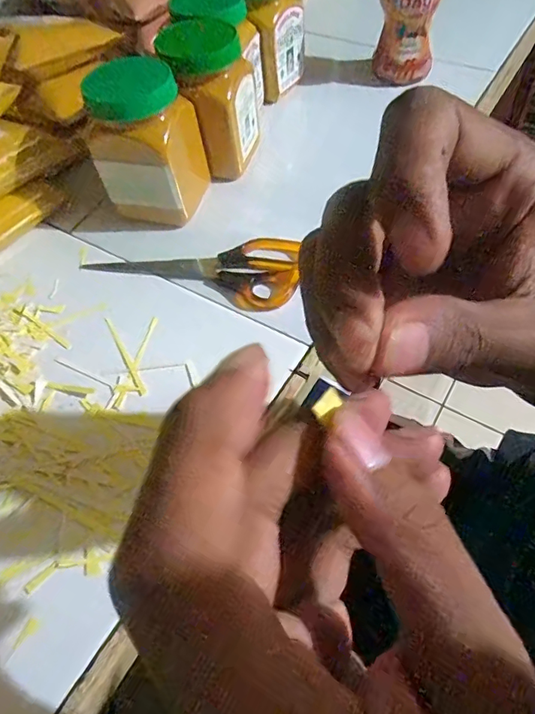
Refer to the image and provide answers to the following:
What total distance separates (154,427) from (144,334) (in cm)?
7.4

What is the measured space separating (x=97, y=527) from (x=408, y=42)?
19.57 inches

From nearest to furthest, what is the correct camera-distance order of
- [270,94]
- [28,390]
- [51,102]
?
[28,390] < [51,102] < [270,94]

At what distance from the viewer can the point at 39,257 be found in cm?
38.7

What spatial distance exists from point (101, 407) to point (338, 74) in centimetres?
41.9

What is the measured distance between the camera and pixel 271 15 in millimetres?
428

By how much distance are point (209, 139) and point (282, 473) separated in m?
0.35

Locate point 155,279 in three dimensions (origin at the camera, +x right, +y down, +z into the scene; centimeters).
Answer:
(-8.5, -5.9, 36.5)

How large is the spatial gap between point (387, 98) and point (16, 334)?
1.382ft

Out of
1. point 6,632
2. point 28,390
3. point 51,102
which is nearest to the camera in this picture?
point 6,632

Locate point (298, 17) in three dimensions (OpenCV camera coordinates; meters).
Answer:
(0.029, -0.327, 0.448)

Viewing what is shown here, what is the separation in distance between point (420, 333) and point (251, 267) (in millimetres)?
253

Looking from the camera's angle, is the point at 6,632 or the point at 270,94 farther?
the point at 270,94

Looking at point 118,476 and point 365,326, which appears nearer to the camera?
point 365,326

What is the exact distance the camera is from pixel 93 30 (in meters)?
0.41

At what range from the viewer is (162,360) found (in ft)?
1.06

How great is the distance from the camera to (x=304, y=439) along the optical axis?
11.3 centimetres

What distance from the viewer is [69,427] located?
0.30 metres

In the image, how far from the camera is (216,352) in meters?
0.33

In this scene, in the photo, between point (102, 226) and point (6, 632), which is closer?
point (6, 632)

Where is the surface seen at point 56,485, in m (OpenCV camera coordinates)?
(-0.119, 0.072, 0.280)

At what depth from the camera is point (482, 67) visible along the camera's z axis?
0.51m

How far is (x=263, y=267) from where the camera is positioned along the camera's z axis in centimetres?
35.6
